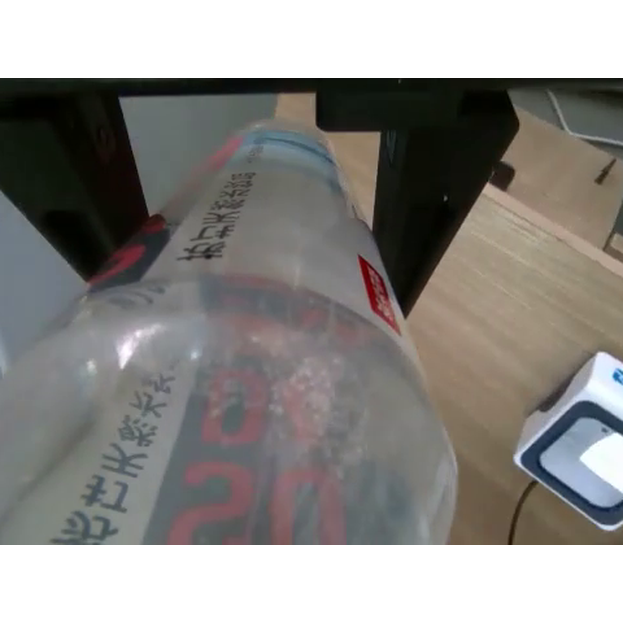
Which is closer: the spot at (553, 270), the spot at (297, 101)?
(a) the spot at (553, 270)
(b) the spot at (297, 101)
(a)
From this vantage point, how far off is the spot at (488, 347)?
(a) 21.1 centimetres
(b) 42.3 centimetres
(b)
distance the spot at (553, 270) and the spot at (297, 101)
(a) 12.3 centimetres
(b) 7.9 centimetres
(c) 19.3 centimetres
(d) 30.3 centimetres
(d)
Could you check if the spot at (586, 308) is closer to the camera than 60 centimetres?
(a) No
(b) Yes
(b)
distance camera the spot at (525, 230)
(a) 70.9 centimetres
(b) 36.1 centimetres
(b)
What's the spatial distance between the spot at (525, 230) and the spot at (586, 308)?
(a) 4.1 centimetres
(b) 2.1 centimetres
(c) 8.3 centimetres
(c)
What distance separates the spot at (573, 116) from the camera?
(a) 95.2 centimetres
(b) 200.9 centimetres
(a)
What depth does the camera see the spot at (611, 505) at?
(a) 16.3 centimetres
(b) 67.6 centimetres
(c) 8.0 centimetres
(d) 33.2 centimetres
(d)
